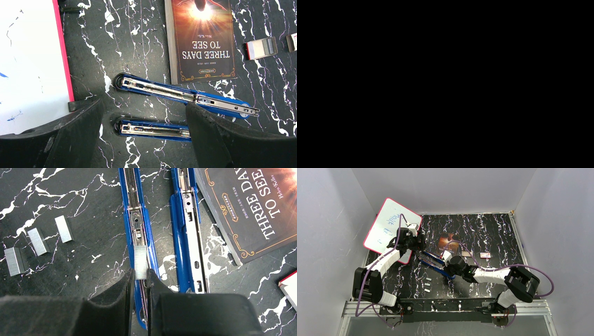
State the lateral offset of the whiteboard at <28, 63> with respect to the gripper tips. [cm] A rough figure will do. Return JSON. Use signs: + is left. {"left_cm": 12}
Along the approach vector, what's the offset from the TCP to the whiteboard at <28, 63>? [cm] A rough figure will do. Return JSON. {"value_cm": 4}
